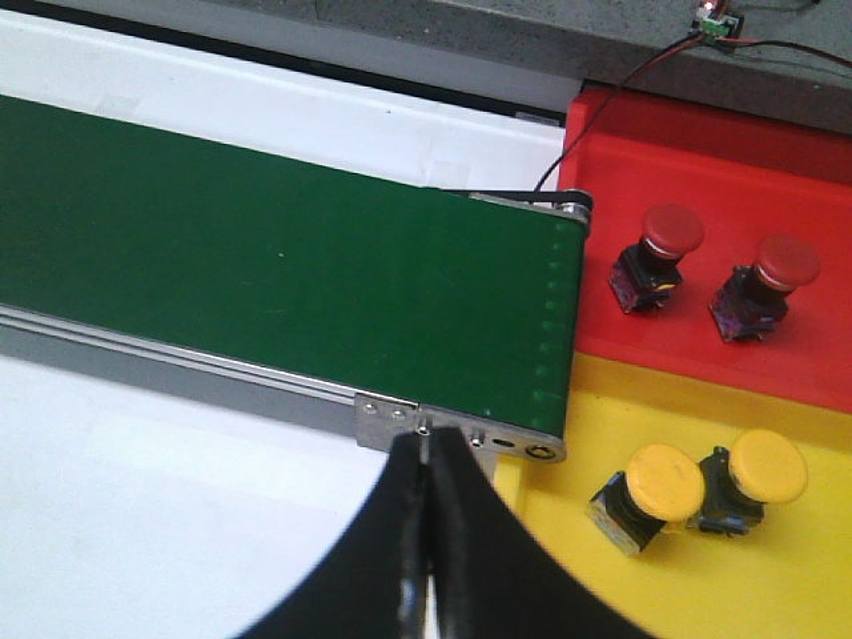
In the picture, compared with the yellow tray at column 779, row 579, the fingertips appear higher.
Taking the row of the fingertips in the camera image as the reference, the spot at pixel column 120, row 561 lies below it.
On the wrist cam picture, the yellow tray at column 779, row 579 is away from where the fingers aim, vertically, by 0.20 m down.
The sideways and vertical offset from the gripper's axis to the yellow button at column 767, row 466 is 0.17 m right and 0.12 m down.
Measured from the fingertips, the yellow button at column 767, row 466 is 0.27 m away.
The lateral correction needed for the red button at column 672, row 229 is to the right.
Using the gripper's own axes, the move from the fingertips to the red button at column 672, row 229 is 0.15 m right, 0.03 m down and 0.30 m forward.
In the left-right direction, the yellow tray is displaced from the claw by 0.20 m right.
